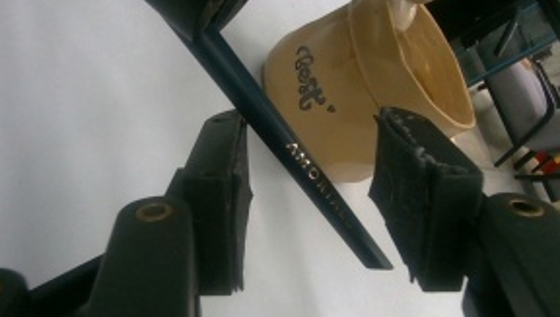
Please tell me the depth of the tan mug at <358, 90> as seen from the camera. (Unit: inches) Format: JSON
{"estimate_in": 6.8}
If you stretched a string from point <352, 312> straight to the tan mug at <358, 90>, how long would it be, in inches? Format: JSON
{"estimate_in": 4.1}
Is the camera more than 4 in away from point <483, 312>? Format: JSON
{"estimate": false}
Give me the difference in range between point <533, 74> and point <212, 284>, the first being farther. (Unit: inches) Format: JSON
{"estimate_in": 120.6}
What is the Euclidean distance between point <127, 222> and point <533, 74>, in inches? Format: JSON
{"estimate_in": 145.1}
